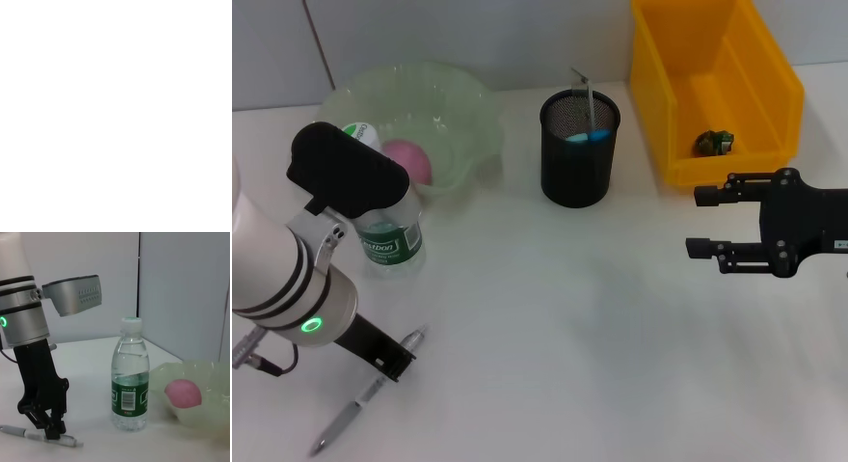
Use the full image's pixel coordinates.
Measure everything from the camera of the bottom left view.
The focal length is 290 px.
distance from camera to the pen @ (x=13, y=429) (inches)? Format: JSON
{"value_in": 18.2}
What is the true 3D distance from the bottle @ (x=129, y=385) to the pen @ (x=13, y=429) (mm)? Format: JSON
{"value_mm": 197}
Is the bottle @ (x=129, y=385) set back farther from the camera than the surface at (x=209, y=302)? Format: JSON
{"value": false}
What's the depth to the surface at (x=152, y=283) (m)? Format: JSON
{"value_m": 0.866}
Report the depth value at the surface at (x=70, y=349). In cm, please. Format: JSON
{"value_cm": 86.5}
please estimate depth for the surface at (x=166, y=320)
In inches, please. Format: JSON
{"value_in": 32.6}
